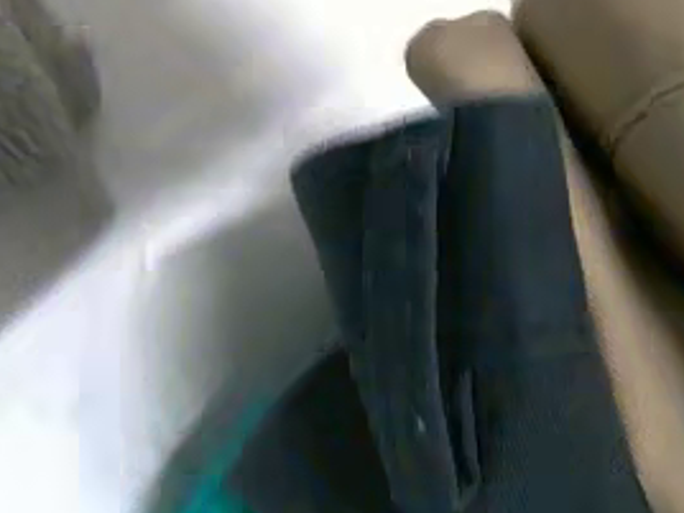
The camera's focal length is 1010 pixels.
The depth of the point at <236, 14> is eleven inches.
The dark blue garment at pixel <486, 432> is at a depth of five inches.
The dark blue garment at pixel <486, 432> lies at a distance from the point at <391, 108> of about nine inches.
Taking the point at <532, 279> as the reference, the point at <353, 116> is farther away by seven inches.
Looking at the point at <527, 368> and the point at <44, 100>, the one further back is the point at <44, 100>.
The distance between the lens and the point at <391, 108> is fourteen inches.
